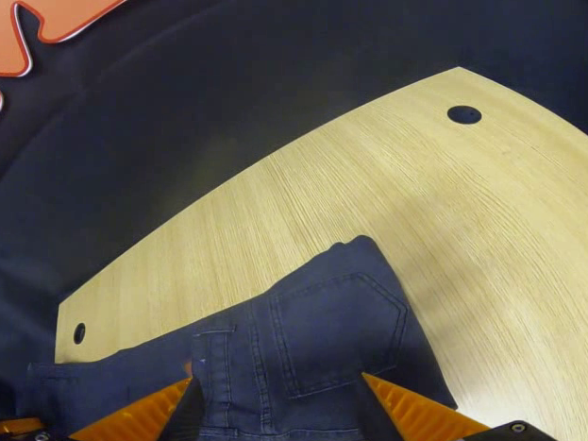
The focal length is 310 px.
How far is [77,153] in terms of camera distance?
33.7 cm

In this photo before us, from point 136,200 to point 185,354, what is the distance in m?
0.296

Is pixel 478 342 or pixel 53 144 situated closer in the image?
pixel 478 342

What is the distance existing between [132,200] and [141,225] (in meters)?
0.074

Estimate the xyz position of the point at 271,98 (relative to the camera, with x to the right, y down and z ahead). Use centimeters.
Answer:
(-2.8, -19.7, 39.8)

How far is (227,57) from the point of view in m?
0.322

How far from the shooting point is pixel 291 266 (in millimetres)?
335

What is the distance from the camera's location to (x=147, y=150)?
0.388m

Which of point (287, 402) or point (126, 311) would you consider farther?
point (126, 311)

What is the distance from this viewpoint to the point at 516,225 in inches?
9.32

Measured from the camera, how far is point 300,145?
18.09 inches

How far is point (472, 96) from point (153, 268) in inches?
23.52

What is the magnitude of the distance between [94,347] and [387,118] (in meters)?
0.681

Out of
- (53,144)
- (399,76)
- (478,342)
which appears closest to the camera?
(478,342)

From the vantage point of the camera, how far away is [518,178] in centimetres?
26.0

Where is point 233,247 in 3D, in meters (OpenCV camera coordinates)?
(-0.081, 0.041, 0.398)

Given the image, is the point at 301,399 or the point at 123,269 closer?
the point at 301,399

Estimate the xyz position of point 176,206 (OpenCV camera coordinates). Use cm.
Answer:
(-20.4, -3.2, 50.2)

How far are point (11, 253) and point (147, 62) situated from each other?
18.36 inches

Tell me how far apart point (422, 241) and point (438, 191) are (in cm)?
7.1

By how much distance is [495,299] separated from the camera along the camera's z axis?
210 millimetres

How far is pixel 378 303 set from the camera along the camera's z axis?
0.237 m

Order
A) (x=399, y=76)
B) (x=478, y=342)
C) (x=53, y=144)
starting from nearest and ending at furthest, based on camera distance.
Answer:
1. (x=478, y=342)
2. (x=53, y=144)
3. (x=399, y=76)
